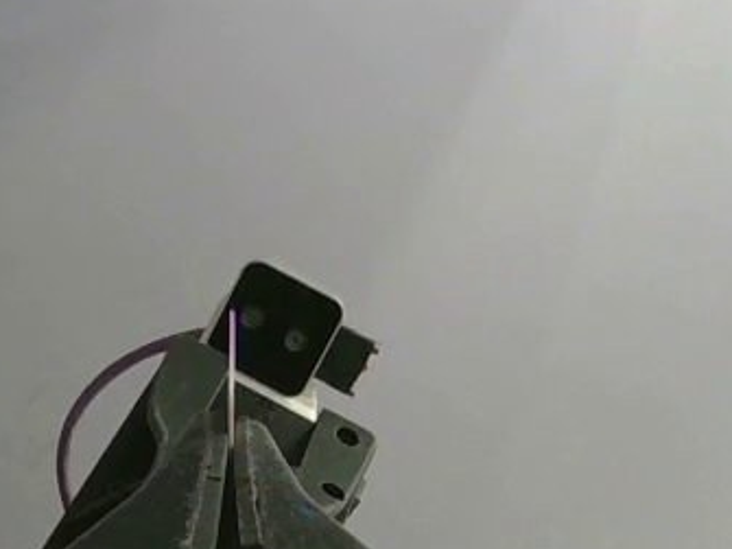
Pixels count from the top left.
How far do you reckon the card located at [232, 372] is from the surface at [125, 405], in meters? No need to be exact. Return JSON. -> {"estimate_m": 0.45}
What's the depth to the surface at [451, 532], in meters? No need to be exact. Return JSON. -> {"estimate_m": 0.74}
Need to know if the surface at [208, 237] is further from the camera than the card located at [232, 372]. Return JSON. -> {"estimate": true}
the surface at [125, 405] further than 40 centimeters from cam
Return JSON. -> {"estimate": true}
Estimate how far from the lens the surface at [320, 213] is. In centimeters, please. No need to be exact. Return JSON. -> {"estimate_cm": 73}
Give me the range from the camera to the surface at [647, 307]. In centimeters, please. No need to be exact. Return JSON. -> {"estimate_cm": 78}
